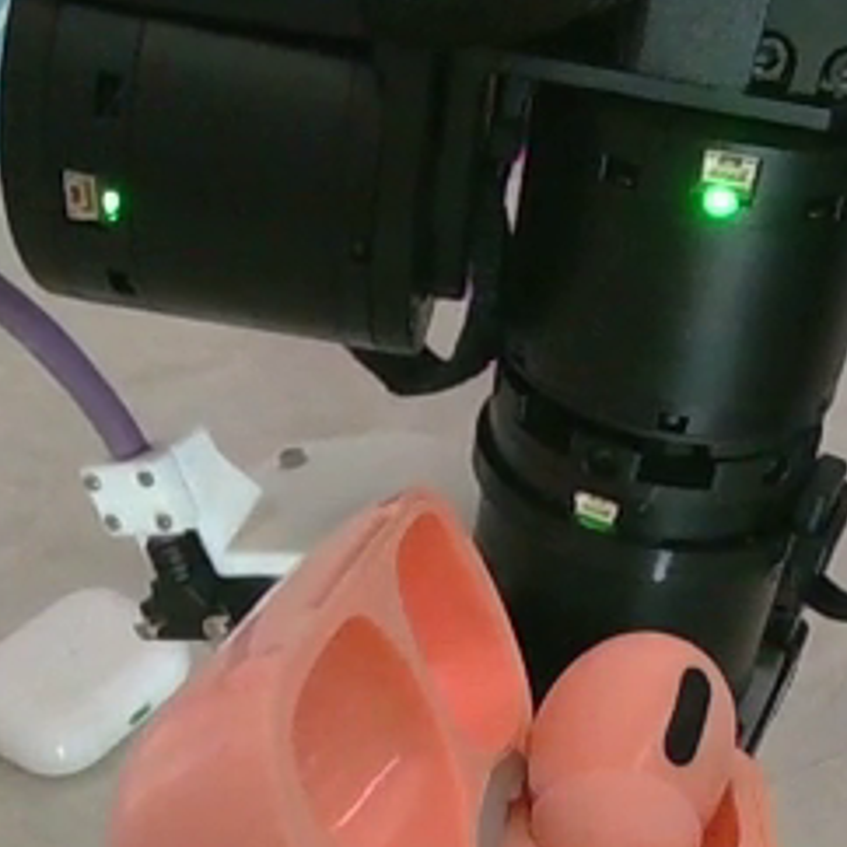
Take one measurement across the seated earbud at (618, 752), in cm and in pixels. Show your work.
True span ≈ 1.4 cm
Edges: (538, 723), (722, 790)
Span in the image = √((722 − 538)² + (790 − 723)²) = 196 px
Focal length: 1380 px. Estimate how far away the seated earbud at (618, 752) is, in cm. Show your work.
Depth = focal length × true span / span in the image = 1380 × 1.4 / 196 = 9.9 cm
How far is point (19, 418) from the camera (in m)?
0.479
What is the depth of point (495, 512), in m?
0.234
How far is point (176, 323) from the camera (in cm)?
53.7
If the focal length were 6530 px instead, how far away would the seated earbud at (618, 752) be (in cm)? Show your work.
Depth = focal length × true span / span in the image = 6530 × 1.4 / 196 = 46.6 cm
